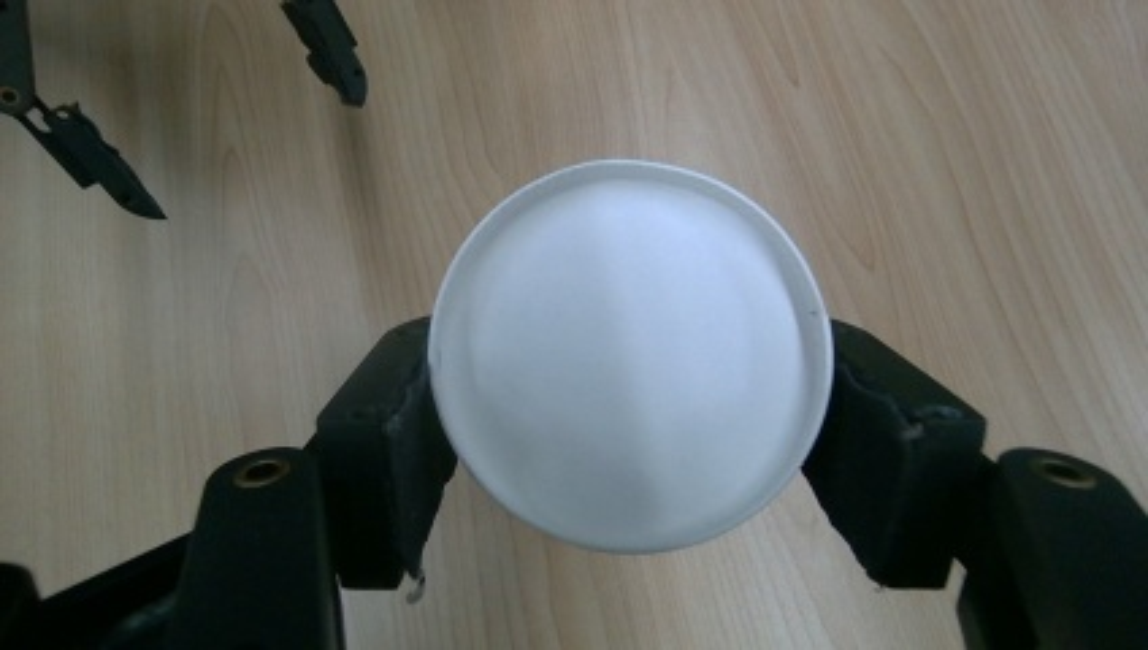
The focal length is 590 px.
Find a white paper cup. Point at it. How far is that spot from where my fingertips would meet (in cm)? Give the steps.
Where the fingertips would meet: at (619, 358), depth ~ 11.2 cm
White paper cup: at (632, 353), depth ~ 8.2 cm
Forward = object depth - fingertip depth = 8.2 - 11.2 = -3.0 cm
Right of the fingertips ~ -0.1 cm
Down from the fingertips ~ -0.3 cm
Straight-line distance = sqrt(forward**2 + right**2 + down**2) = sqrt((-3.0)**2 + (-0.1)**2 + (-0.3)**2) = 3.0 cm
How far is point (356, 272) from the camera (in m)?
0.279
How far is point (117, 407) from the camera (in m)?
0.271
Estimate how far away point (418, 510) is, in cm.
7.7
